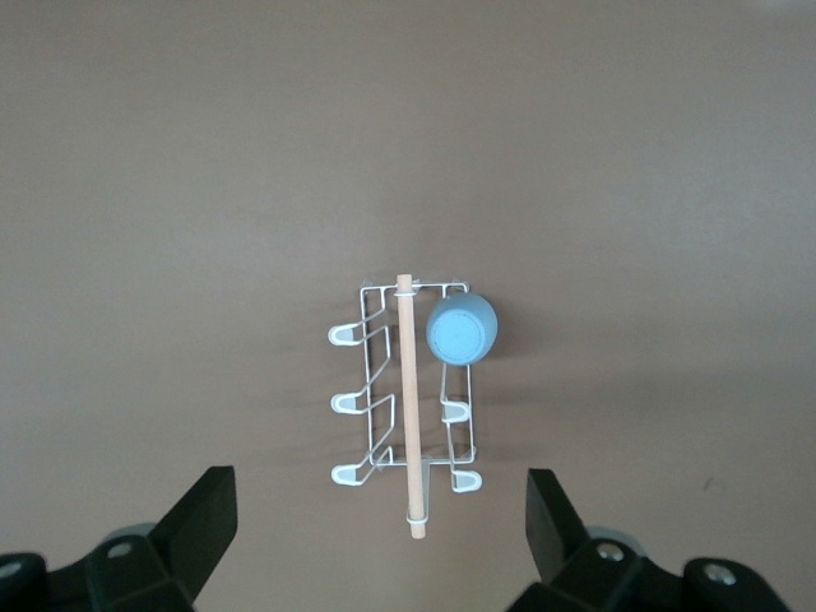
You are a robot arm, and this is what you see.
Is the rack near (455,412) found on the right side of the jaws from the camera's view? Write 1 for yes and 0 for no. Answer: 1
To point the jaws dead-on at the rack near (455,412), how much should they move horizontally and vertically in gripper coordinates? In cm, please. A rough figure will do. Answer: Shift 5 cm to the right and 6 cm down.
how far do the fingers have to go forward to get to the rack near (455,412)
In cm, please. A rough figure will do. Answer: 31 cm from the fingertips.
